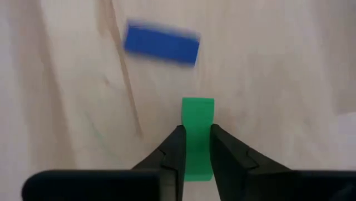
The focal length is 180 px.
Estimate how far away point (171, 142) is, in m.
0.080
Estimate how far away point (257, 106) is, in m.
0.123
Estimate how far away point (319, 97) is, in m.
0.126
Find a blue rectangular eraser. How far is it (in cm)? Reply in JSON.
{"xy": [161, 44], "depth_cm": 12.0}
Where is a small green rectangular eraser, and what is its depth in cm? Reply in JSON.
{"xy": [197, 131], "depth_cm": 10.1}
